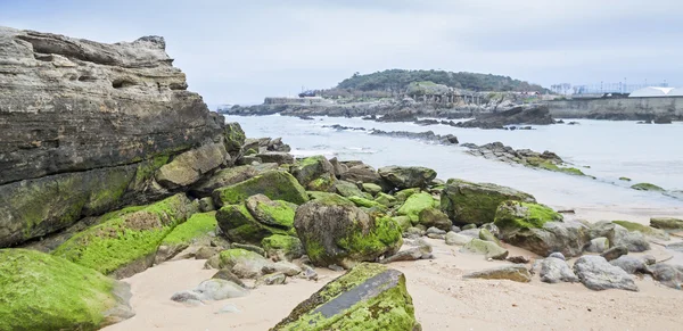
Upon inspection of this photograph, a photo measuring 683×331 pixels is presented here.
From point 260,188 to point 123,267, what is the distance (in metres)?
3.40

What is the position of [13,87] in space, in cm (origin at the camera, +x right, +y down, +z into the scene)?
(-406, -97, 632)

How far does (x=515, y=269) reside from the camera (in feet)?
20.6

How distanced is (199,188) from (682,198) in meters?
13.3

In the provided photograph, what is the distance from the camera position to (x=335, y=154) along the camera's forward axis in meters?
29.2

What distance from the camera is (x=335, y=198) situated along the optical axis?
7227mm

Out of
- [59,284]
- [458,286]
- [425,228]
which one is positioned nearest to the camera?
[59,284]

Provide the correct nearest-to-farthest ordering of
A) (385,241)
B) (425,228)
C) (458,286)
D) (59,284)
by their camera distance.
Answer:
(59,284) < (458,286) < (385,241) < (425,228)

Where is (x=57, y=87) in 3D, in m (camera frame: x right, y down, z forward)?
(-3.83, -1.06, 6.88)

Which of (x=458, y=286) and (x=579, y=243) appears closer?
(x=458, y=286)

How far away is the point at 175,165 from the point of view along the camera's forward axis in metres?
9.33

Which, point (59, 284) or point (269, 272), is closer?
point (59, 284)

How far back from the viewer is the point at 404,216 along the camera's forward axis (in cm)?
955

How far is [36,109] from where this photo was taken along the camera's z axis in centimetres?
655

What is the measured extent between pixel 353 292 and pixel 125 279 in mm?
3662

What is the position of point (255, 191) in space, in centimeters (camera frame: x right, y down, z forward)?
(-157, 48, 931)

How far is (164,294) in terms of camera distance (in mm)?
5574

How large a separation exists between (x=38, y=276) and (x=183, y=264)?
2.19 meters

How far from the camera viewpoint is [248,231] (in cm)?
777

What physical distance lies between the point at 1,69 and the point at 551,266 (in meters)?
7.30

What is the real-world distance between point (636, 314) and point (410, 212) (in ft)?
17.3

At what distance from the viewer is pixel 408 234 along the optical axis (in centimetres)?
902
